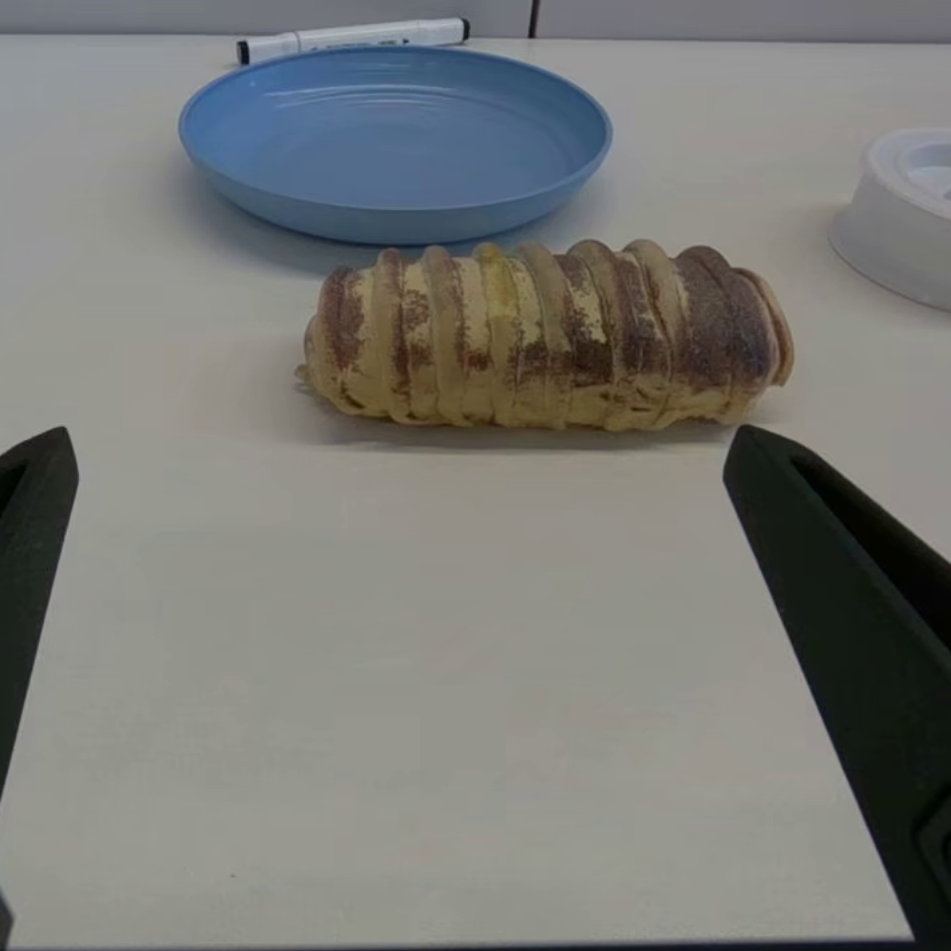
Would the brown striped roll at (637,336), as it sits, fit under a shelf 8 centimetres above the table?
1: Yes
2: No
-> 1
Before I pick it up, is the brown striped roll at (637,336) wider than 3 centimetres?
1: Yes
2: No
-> 1
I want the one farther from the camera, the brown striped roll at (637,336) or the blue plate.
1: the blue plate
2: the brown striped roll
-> 1
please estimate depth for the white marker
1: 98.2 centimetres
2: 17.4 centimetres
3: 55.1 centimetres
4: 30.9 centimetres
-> 3
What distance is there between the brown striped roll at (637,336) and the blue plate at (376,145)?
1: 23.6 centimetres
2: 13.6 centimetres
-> 1
